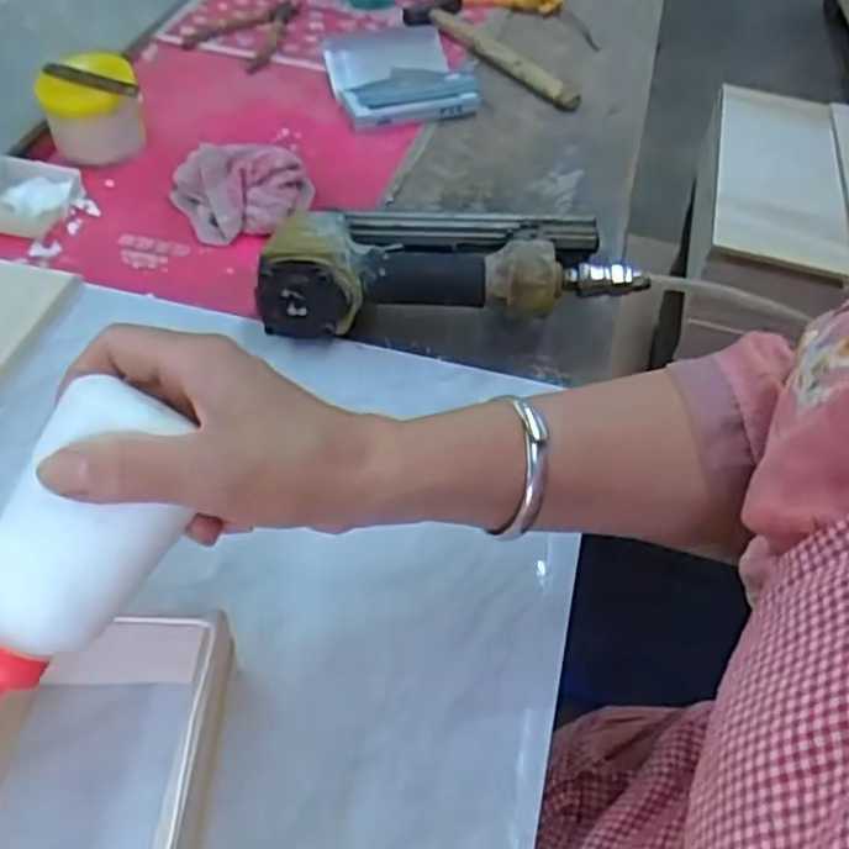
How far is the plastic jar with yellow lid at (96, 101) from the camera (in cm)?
71.6
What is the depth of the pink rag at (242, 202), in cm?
66.8
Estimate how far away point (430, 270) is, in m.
0.560
